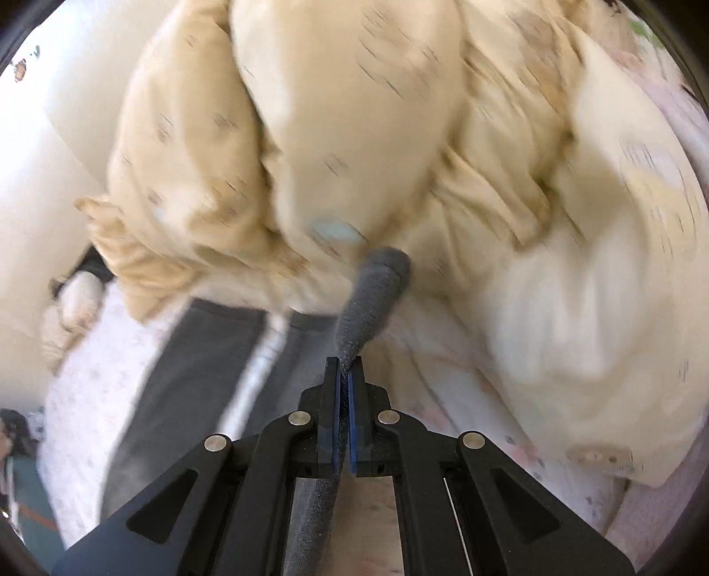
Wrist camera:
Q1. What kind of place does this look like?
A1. A bed with a patterned sheet

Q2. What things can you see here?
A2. A bunched-up cream cover, a dark grey garment, a patterned sheet and a black two-fingered gripper.

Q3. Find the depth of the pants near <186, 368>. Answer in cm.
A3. 35.4

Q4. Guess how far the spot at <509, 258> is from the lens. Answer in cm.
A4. 14.3

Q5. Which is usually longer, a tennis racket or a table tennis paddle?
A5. A tennis racket

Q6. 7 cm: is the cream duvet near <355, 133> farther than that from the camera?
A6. yes

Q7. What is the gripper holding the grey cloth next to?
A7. A puffy cream cover

